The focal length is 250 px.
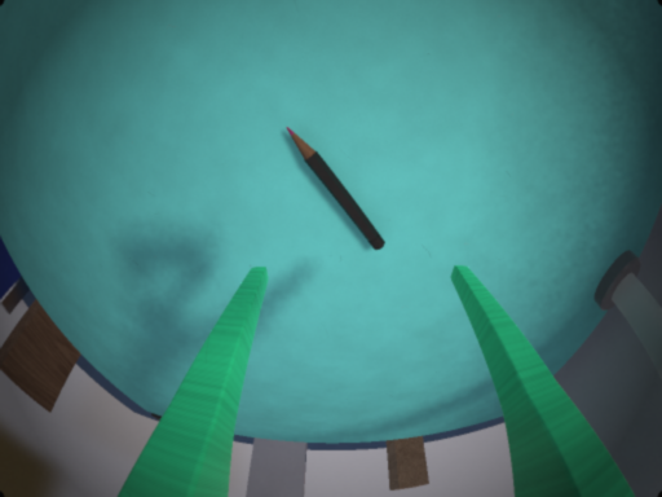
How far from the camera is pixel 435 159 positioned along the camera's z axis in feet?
0.434

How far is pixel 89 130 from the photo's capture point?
11.2 centimetres

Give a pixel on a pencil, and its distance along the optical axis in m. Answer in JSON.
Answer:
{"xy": [338, 192], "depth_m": 0.137}

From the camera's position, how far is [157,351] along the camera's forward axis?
266 mm

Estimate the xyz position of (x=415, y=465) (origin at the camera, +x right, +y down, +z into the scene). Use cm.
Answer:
(68.3, 174.6, 145.0)

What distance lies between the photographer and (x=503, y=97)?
10.6 centimetres

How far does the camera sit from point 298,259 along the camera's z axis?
6.83 inches

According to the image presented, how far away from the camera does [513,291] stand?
19.2 centimetres

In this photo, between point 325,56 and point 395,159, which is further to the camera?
point 395,159

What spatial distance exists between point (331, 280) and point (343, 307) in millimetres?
30

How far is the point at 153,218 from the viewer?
0.510 ft

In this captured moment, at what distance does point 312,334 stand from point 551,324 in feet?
0.975

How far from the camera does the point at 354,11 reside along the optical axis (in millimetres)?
88

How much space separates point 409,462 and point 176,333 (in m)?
2.208

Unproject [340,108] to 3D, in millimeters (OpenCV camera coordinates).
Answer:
(5, -73, 119)

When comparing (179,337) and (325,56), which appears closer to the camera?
(325,56)

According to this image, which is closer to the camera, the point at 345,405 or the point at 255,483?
the point at 345,405

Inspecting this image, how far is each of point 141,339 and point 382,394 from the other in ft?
1.077
